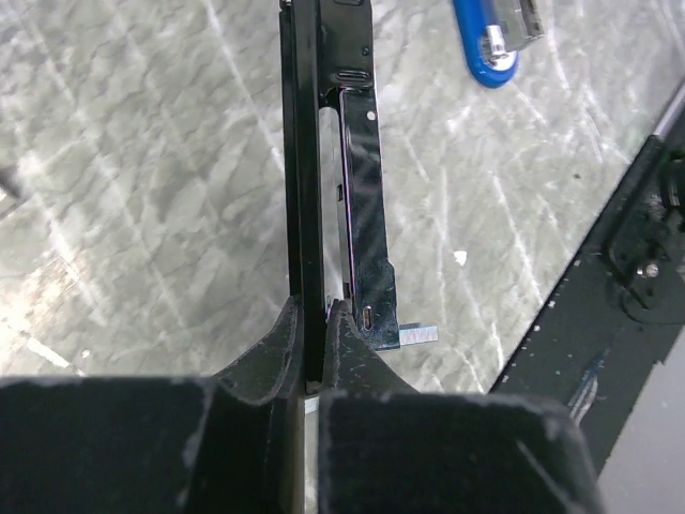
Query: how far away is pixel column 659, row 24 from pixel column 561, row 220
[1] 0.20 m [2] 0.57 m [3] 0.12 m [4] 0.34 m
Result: [1]
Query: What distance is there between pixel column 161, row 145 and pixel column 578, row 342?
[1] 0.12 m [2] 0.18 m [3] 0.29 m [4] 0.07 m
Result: [3]
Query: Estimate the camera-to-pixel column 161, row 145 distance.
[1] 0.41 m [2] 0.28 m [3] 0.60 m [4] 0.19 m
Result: [4]
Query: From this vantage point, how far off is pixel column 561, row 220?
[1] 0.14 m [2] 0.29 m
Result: [2]
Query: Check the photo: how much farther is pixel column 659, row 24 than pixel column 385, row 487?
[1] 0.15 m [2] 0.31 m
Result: [2]
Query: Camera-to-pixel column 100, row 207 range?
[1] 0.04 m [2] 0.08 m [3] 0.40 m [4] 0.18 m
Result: [4]
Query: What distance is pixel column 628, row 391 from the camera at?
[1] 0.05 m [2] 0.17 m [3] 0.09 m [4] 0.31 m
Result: [4]
